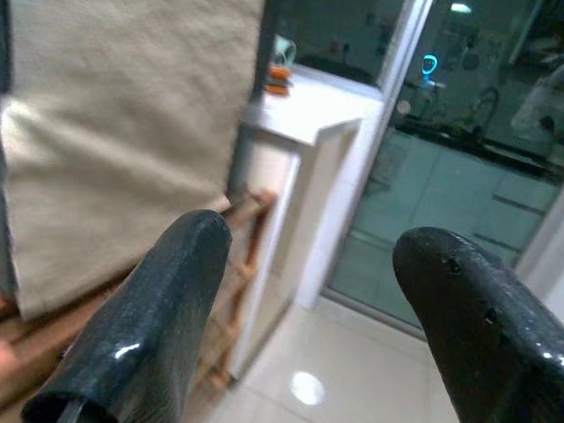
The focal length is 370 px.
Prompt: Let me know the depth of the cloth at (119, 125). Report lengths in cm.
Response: It's roughly 31.2 cm from the lens.

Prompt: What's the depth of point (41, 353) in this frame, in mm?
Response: It's about 304 mm away.

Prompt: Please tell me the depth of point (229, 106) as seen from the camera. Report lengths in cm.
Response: The camera is 46.3 cm from point (229, 106).

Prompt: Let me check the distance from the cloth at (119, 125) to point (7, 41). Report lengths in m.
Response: Best guess: 0.092 m.

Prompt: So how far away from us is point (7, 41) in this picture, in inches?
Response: 9.4 in from the camera.

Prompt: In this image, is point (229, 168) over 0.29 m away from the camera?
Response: yes

